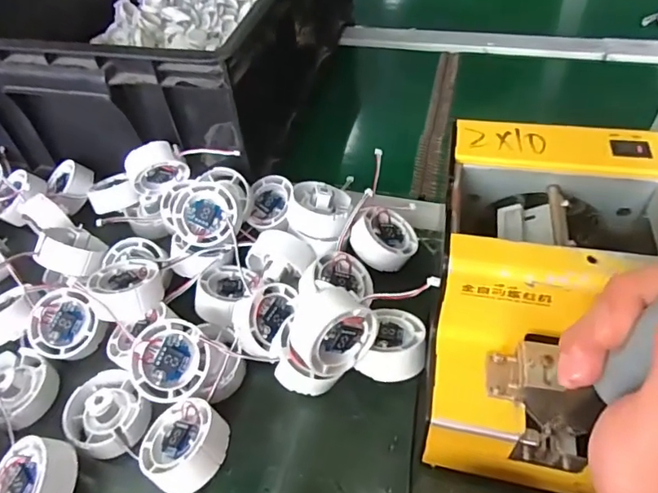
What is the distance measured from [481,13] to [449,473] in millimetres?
916

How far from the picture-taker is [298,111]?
583mm

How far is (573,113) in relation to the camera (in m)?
1.03

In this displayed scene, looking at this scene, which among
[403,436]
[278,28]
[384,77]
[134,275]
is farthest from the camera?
[384,77]

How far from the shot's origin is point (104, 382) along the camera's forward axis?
1.207ft

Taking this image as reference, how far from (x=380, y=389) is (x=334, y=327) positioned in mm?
80

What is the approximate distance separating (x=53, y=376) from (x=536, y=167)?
378 mm

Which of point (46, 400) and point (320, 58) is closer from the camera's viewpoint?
point (46, 400)

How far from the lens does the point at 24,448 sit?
330 mm

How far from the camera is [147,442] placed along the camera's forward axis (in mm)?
338

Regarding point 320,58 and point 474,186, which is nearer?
point 474,186

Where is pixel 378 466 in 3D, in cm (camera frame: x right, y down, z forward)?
(3.2, 14.3, 34.2)

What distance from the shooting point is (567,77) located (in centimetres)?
100.1

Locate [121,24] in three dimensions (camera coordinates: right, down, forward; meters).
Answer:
(-0.284, -0.303, 0.643)

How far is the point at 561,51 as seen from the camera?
0.65 m

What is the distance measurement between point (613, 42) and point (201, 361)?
64.9cm

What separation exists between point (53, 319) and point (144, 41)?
1.295ft

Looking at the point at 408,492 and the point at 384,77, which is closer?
the point at 408,492

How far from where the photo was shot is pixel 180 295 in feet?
1.33

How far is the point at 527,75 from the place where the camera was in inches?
50.81

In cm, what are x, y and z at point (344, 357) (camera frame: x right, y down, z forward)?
(1.0, 7.3, 34.0)

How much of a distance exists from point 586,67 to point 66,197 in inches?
37.36

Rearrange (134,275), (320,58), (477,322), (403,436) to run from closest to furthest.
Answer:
(477,322) → (403,436) → (134,275) → (320,58)
